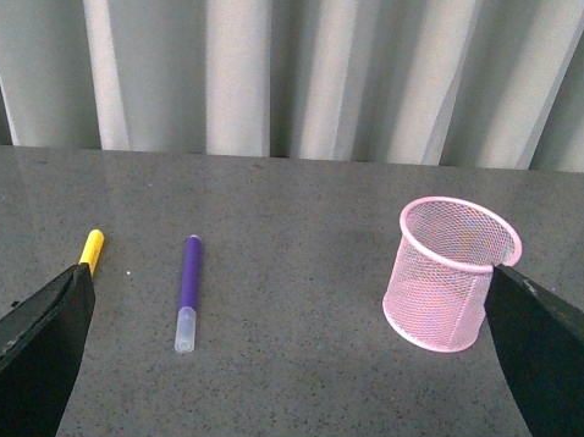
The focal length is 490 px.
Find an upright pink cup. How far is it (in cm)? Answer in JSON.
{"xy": [451, 275], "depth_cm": 34.7}
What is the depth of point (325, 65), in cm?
60.1
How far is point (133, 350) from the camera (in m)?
0.39
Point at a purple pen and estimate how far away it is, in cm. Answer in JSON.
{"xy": [188, 293], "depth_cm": 42.9}
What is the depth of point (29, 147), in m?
0.68
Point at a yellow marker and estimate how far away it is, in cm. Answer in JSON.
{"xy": [92, 249], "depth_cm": 47.1}
